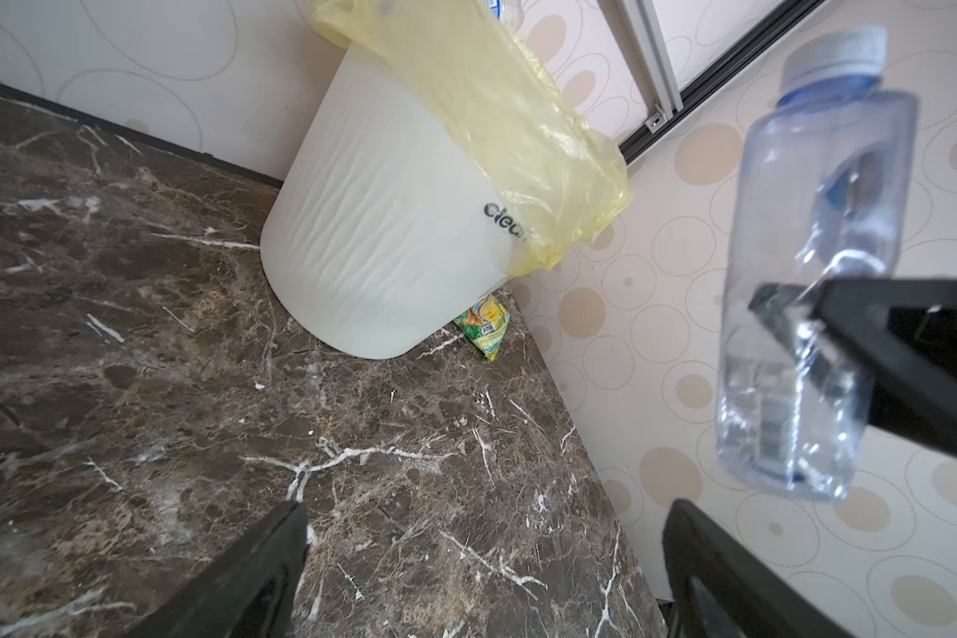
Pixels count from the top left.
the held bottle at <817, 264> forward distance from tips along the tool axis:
3.2 in
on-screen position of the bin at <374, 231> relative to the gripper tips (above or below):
above
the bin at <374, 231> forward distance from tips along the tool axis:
8.7 in
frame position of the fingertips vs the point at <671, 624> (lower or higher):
higher
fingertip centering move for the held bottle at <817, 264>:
right: 5.6 in / up: 1.5 in
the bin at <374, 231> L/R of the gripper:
left
